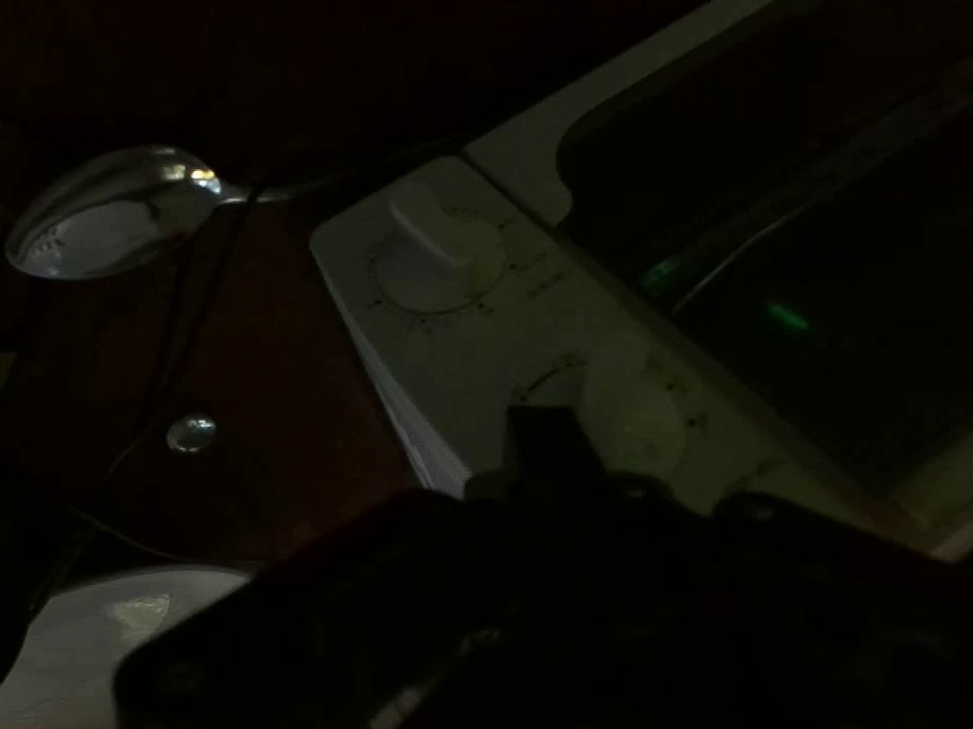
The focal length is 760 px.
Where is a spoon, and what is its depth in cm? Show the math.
Pixel: (114, 214)
Edge pixels: (22, 273), (200, 159)
Span in pixels = √((200 - 22)² + (273 - 159)²) = 211 px
True span ≈ 5.9 cm
Depth = focal length × true span / span in pixels = 760 × 5.9 / 211 = 21.3 cm
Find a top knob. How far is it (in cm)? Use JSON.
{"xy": [645, 426], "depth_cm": 18.1}
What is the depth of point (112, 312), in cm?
25.8
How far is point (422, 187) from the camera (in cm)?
22.7
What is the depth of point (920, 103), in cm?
23.9
